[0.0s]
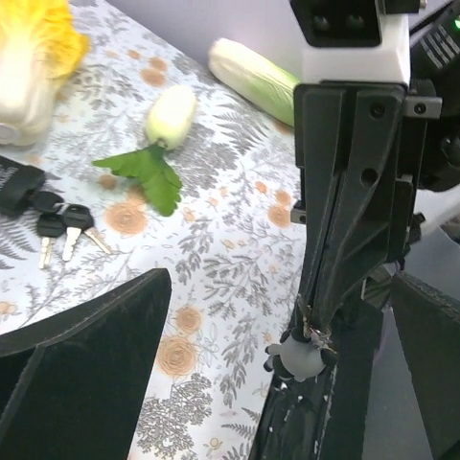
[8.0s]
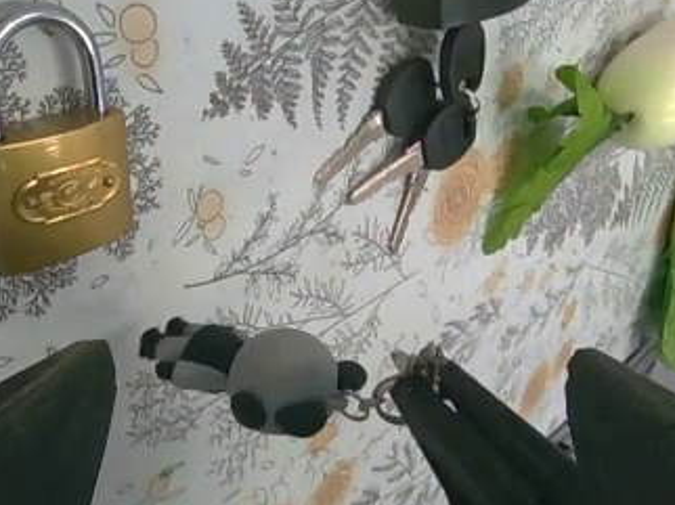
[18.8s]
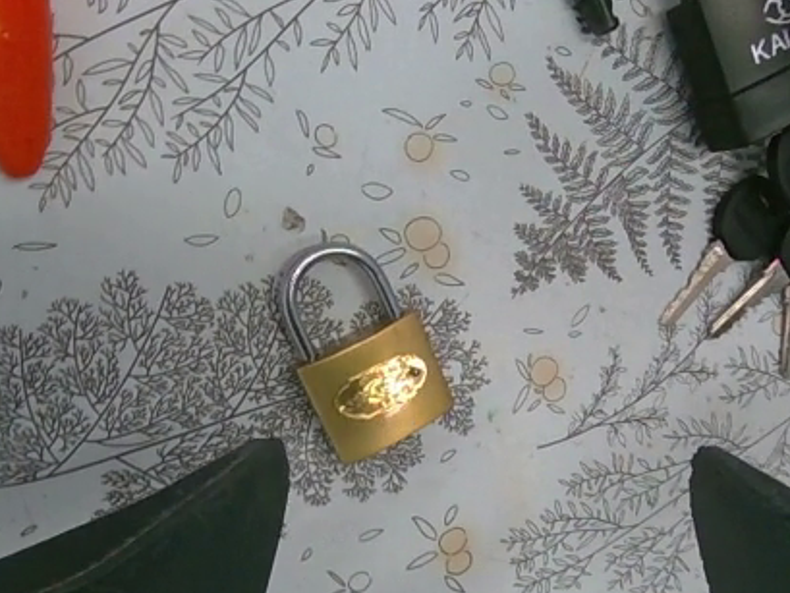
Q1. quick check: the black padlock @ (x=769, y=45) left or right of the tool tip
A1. right

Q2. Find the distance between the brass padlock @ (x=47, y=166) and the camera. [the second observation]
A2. 18.0 centimeters

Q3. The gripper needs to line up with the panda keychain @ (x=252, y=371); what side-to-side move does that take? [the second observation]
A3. 1.9 centimeters to the left

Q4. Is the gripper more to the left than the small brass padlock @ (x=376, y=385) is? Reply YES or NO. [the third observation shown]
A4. NO

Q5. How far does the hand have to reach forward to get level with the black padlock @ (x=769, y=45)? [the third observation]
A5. 14.2 centimeters

